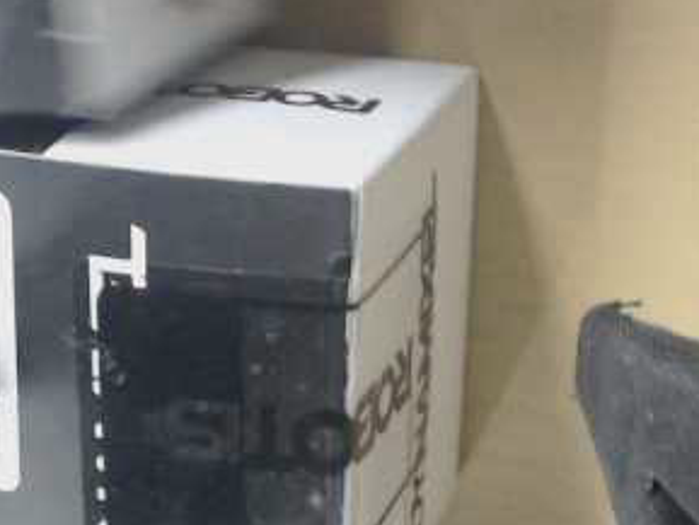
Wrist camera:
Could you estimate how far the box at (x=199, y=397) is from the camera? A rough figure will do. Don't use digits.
Sixteen centimetres
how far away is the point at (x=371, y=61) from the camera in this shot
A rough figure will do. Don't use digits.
Twenty centimetres
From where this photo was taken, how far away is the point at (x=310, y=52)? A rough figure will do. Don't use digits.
Twenty centimetres
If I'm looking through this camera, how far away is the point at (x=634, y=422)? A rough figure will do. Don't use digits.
Fourteen centimetres
